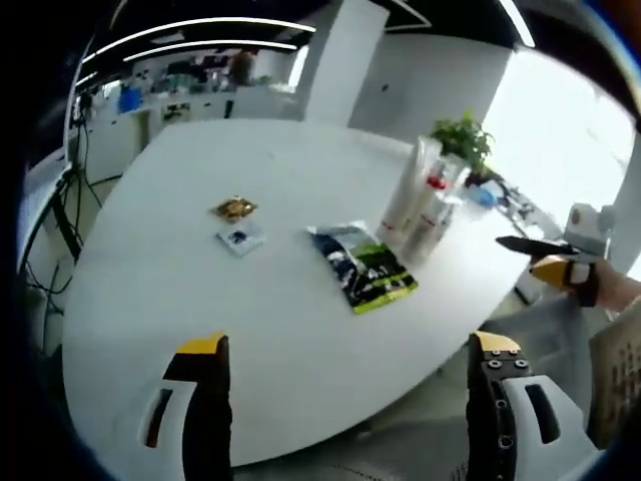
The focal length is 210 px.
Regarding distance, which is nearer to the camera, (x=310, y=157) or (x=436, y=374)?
(x=436, y=374)

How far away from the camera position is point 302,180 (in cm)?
45.6

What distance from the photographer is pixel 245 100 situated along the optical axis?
91.3 centimetres

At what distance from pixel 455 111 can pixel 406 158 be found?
1.914 metres

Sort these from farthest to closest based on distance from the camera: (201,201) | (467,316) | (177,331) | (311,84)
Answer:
(311,84) → (201,201) → (467,316) → (177,331)

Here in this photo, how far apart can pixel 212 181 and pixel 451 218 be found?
1.482 feet

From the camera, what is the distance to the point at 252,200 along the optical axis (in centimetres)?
35.2

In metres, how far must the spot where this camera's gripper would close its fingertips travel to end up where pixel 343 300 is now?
0.131

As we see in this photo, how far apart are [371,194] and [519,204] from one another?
121.3 centimetres

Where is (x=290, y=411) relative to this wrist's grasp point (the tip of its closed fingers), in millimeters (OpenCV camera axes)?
(-42, 96, 19)

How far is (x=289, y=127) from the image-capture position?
0.829 meters

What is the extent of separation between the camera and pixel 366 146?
87.7cm

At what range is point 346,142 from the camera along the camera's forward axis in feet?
2.739

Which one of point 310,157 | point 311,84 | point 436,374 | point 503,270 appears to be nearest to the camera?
point 436,374

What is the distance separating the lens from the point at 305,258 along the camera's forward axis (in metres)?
0.289

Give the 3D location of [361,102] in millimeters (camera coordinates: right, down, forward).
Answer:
(315, -2298, 2821)

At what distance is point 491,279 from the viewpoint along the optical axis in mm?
388

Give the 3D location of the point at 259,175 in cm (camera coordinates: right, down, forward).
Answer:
(-18.0, -15.7, 42.7)

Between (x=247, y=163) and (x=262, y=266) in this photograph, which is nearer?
(x=262, y=266)

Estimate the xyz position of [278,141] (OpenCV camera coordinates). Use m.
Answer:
(-0.212, -0.357, 0.639)

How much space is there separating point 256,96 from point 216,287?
1.215 metres

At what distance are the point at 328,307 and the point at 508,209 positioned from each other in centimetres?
125.5

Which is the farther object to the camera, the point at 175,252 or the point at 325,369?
the point at 175,252

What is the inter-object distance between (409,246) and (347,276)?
12.3 centimetres

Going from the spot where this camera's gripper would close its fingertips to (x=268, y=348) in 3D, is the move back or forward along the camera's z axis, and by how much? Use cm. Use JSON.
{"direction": "forward", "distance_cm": 6.0}

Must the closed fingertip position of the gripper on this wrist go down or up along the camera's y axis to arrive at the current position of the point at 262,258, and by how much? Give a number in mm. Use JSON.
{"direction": "up", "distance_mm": 36}

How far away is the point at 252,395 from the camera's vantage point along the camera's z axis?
14.4 cm
